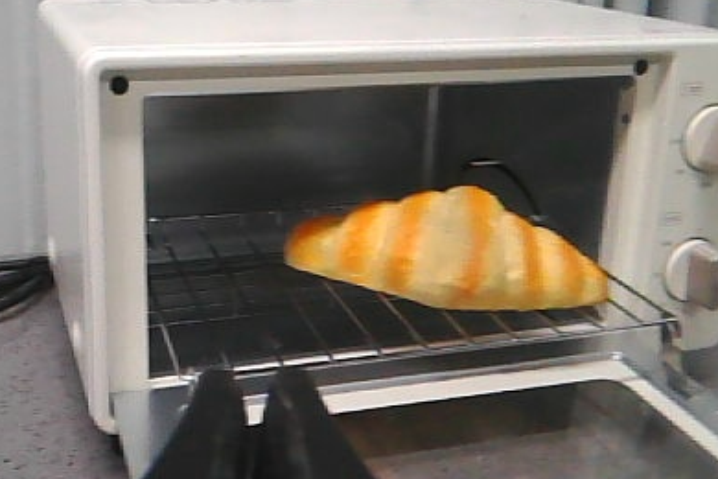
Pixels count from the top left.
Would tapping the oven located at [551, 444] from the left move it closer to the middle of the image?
No
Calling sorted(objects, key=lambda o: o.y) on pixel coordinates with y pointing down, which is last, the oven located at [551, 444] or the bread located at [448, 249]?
The oven
